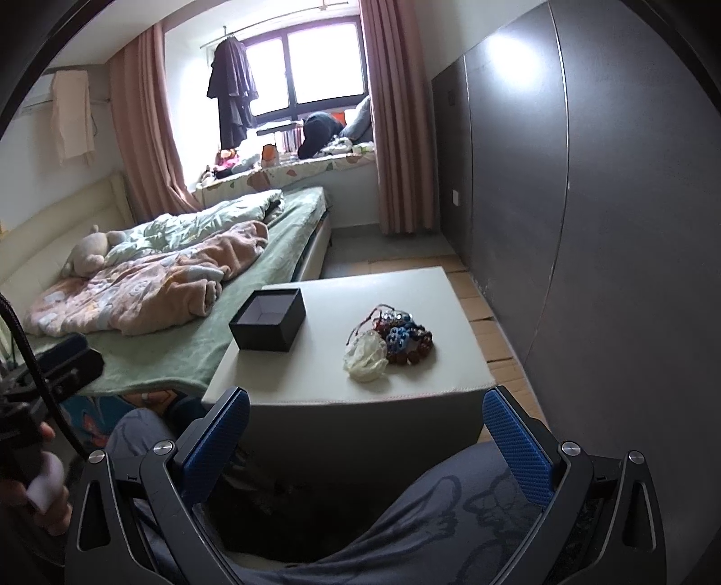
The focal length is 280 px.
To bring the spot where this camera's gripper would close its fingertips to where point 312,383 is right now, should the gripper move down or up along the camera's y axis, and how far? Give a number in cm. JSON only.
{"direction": "down", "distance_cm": 7.0}

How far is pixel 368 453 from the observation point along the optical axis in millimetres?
426

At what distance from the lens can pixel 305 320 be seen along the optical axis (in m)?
0.524

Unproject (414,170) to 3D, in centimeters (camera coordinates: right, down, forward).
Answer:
(34.1, -95.0, 170.4)

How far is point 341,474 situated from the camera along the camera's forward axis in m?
0.489

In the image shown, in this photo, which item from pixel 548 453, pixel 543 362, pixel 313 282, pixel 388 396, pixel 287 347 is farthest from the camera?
pixel 543 362

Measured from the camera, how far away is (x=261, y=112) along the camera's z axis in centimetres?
225.9

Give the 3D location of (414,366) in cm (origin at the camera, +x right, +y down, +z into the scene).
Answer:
(7.2, 8.3, 39.3)

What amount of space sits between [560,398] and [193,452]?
855mm

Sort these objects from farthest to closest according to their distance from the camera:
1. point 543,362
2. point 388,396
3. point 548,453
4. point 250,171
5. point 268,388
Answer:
point 250,171, point 543,362, point 268,388, point 388,396, point 548,453

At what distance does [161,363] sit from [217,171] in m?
2.391

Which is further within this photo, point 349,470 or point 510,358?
point 510,358

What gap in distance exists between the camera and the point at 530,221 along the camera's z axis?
732mm

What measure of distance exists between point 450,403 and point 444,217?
1.740 m

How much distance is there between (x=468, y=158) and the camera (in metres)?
1.156

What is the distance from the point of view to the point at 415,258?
1677mm

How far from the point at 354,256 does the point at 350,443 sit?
1.519 metres

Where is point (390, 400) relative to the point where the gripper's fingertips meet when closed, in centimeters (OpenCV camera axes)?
(3.2, 8.1, 21.6)

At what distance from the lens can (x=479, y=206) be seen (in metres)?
1.152

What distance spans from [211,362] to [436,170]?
187.4 cm

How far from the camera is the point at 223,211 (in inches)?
43.87

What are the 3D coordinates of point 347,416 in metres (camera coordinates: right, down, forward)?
(-0.024, 0.149, 0.364)

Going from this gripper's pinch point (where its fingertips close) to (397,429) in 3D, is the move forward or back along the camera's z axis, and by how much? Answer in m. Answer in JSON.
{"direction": "forward", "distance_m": 0.251}

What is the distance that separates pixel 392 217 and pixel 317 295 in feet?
4.772

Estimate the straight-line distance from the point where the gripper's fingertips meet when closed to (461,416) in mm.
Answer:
294

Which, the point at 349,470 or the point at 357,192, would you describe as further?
the point at 357,192

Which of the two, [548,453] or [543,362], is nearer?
[548,453]
